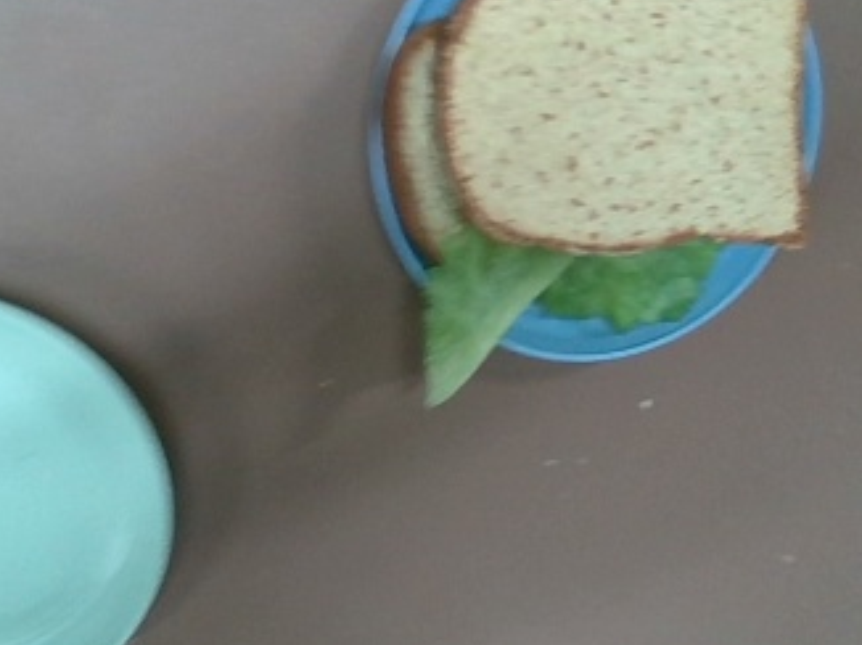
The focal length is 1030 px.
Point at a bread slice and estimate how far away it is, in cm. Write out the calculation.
Pixel: (614, 91)
Opposite edges: (437, 109), (801, 92)
Size in pixels = sqrt((801 - 437)^2 + (109 - 92)^2) = 364 px
Actual size: about 14.3 cm
Depth = focal length * actual size / size in pixels = 1030 * 14.3 / 364 = 40.5 cm
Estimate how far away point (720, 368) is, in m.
0.503
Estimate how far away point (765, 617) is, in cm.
55.0
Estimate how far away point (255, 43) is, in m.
0.418
